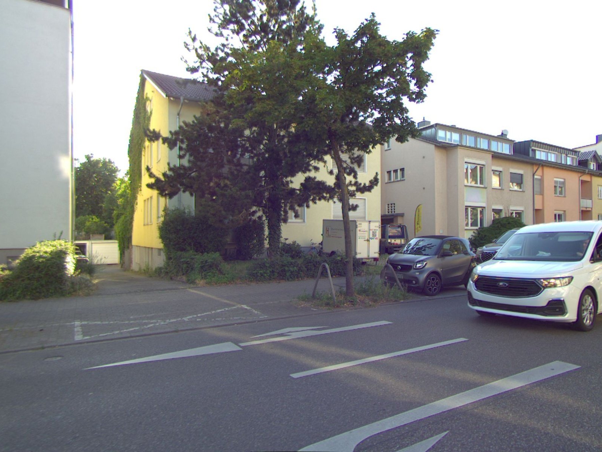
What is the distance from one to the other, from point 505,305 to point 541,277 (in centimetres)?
76

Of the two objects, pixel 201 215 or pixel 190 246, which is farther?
pixel 190 246

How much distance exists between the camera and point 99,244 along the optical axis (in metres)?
36.7

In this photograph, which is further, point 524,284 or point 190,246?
point 190,246

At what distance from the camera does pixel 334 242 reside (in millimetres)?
16839

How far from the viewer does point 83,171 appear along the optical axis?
61.4 m

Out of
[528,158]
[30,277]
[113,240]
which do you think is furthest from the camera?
[113,240]

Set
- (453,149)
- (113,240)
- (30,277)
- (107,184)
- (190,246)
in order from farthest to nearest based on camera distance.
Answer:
(107,184), (113,240), (453,149), (190,246), (30,277)

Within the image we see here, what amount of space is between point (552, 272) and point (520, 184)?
3153 cm

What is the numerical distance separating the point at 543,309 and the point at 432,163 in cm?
2255

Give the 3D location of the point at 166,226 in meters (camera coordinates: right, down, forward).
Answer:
(-5.53, 0.00, 15.09)

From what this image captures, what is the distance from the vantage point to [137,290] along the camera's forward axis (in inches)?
373

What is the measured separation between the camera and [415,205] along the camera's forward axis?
23.8 metres

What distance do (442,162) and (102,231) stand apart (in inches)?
1439

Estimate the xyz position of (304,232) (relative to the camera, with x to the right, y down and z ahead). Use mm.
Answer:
(157, 368, 21381)

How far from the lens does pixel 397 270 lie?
1035 cm

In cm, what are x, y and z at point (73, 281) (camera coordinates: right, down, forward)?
(-572, 134, 922)

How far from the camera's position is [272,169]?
14305mm

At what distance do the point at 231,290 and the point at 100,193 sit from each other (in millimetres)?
62498

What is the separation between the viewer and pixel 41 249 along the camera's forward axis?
949 centimetres

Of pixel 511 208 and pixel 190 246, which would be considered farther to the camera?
pixel 511 208

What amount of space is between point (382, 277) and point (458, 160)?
20.0 meters

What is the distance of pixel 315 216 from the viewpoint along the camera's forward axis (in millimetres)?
21849
